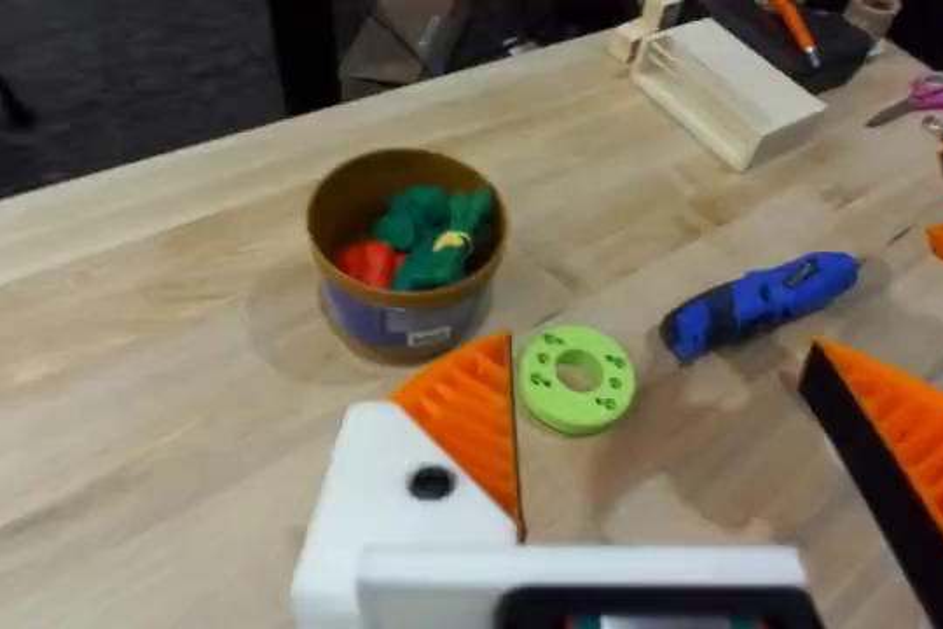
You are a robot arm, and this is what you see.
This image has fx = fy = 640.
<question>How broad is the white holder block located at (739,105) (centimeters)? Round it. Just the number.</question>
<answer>12</answer>
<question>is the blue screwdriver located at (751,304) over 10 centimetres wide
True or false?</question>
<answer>false</answer>
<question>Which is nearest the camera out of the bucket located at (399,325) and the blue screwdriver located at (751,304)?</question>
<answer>bucket</answer>
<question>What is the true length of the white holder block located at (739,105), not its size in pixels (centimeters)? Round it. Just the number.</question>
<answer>20</answer>
